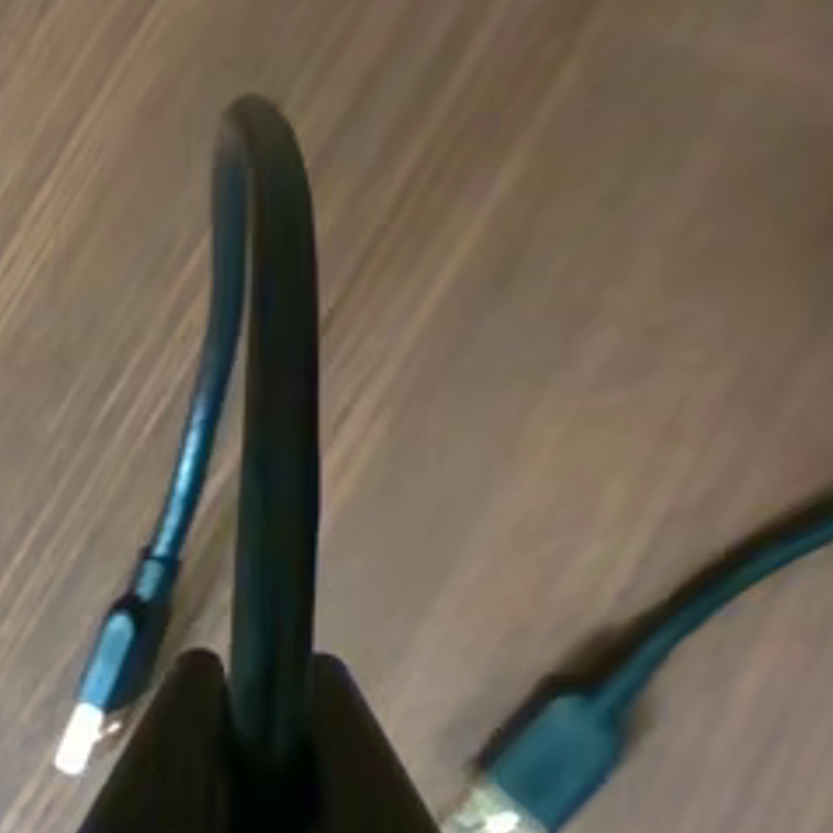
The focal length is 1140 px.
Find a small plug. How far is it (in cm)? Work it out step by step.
Pixel: (124, 649)
Edges: (86, 766), (156, 557)
Size in the image = sqrt((156 - 86)^2 + (766 - 557)^2) = 220 px
Real size: about 4.0 cm
Depth = focal length * real size / size in the image = 1140 * 4.0 / 220 = 20.7 cm
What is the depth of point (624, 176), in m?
0.193
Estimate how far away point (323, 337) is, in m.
0.211
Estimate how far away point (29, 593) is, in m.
0.224
